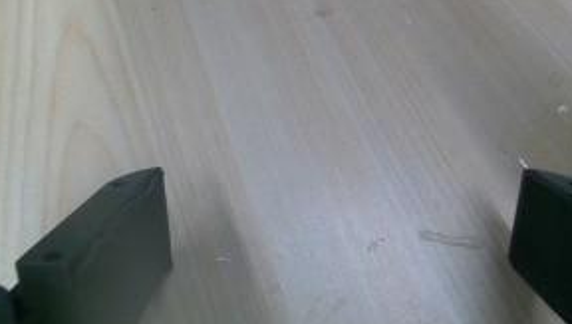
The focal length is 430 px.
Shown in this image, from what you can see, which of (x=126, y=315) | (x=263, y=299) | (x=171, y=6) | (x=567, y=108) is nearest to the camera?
(x=126, y=315)

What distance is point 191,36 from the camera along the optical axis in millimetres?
138

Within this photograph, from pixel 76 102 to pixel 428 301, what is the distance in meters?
0.109

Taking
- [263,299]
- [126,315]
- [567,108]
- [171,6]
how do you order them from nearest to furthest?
[126,315]
[263,299]
[567,108]
[171,6]

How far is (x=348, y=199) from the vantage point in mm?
108

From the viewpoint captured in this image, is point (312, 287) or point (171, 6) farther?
point (171, 6)

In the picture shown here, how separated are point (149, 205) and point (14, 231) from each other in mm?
50

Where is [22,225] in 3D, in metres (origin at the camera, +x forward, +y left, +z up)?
(0.108, 0.065, -0.016)

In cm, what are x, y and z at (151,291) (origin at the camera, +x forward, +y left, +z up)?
(9.2, 2.8, -2.7)

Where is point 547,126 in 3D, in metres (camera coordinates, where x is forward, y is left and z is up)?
(0.117, -0.073, 0.010)

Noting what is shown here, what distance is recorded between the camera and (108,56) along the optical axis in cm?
13.5

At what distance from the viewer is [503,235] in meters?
0.102

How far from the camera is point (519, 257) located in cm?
9.3

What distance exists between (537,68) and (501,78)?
0.012m

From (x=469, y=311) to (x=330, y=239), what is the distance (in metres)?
0.035

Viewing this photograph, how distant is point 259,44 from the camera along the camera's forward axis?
136 millimetres

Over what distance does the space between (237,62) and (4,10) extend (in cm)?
8.4

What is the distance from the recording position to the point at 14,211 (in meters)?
0.110

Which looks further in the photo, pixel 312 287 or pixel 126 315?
pixel 312 287

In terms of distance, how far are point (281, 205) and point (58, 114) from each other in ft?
0.230

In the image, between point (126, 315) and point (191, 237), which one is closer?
point (126, 315)

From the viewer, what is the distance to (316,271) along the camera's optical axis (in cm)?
10.0

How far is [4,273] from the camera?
0.102 meters
